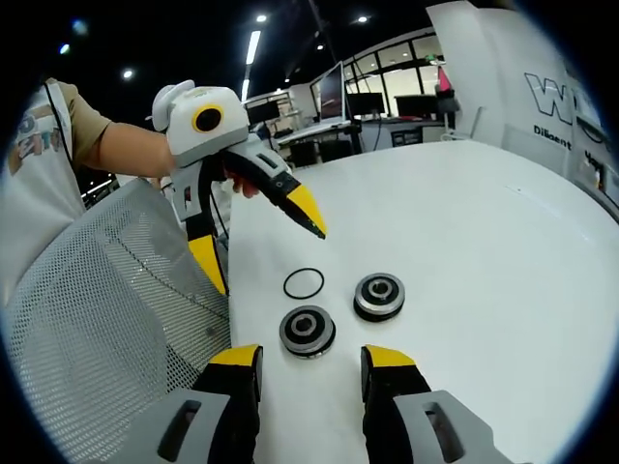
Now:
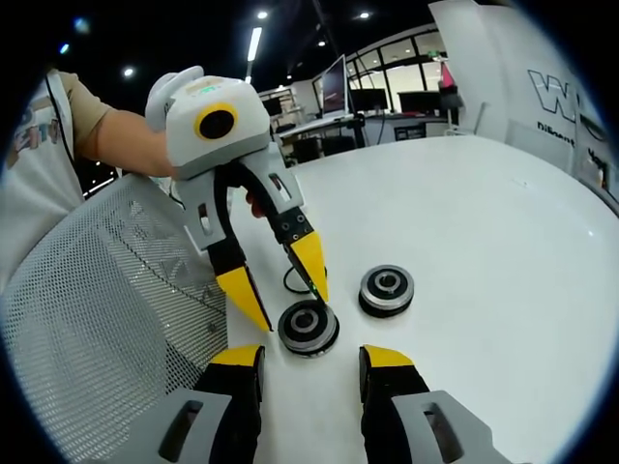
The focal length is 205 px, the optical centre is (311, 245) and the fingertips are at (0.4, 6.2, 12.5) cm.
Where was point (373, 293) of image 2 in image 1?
[367, 299]
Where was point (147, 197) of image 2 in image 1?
[151, 206]
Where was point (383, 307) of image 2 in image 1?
[376, 313]
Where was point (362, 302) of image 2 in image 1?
[356, 307]
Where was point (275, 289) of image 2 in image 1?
[275, 294]
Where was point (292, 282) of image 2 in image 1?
[291, 288]
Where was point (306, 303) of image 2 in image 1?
[304, 307]
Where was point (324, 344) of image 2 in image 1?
[321, 346]
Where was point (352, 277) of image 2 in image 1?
[347, 285]
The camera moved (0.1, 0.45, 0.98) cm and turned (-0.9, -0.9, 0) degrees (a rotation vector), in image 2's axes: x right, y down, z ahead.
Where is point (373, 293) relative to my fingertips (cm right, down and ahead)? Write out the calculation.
Match in image 1: (367, 299)
Lens distortion: small
Corrected for the turn = (367, 299) rotated by (0.9, 0.9, 0) degrees = (370, 296)
Shift in x = 370 − 373 = -3 px, too small to triangulate
Estimated depth ≈ 14.3 cm
Right of the camera ≈ 4.6 cm
Down from the camera ≈ 3.5 cm
Offset = (right, down, depth) − fingertips = (4.6, 3.5, 14.3) − (0.4, 6.2, 12.5) = (4.2, -2.7, 1.8) cm
Would closing now pinch that exact spot? no
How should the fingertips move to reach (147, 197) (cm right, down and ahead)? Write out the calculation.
Match in image 1: (151, 206)
Lens distortion: too large to triangulate
Estimated depth ≈ 20.3 cm
Right of the camera ≈ -21.9 cm
Down from the camera ≈ -6.4 cm
Offset = (right, down, depth) − fingertips = (-21.9, -6.4, 20.3) − (0.4, 6.2, 12.5) = (-22.3, -12.6, 7.8) cm
Would closing now pinch that exact spot? no
